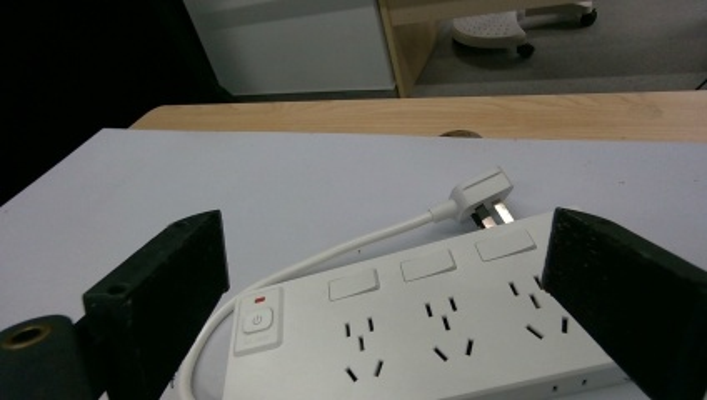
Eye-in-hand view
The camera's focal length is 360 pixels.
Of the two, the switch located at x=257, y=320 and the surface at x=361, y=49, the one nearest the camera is the switch located at x=257, y=320.
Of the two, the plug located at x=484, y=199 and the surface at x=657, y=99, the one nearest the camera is the plug located at x=484, y=199.
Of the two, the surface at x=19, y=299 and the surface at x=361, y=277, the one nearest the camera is the surface at x=361, y=277.
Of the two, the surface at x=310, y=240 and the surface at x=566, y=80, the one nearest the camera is the surface at x=310, y=240.
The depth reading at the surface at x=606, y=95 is thirty-three centimetres.
